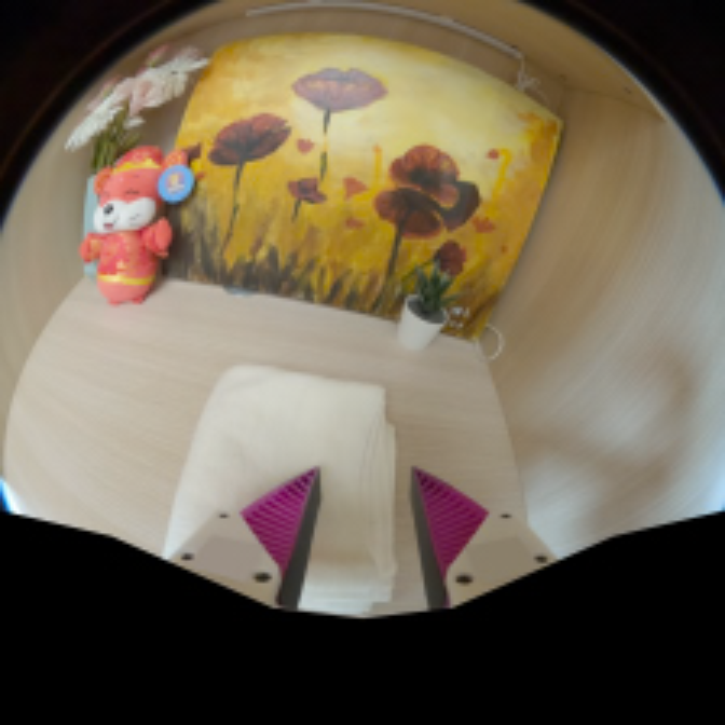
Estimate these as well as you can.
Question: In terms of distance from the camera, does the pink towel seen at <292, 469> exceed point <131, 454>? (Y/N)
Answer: I can't find the pink towel in this picture.

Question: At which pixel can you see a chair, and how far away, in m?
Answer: I can't see the chair here.

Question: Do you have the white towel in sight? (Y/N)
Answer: Y

